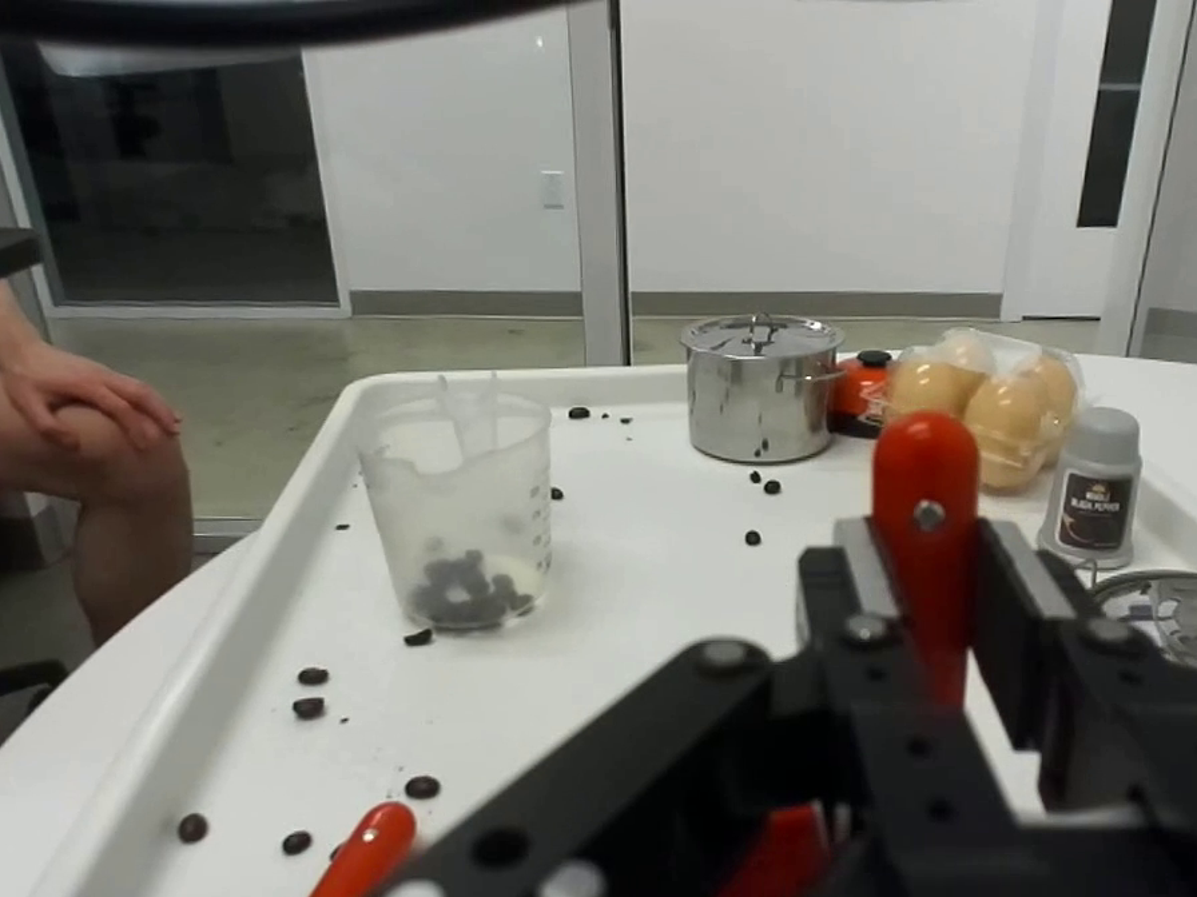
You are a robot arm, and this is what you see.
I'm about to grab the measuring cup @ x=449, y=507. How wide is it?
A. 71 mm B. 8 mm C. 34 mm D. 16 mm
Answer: A
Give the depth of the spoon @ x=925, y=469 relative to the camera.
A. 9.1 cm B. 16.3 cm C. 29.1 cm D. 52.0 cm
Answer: B
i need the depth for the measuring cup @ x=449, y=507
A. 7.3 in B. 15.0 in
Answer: B
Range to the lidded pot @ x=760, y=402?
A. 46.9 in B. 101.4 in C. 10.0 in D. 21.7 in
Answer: D
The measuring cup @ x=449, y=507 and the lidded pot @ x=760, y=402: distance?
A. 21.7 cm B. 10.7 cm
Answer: A
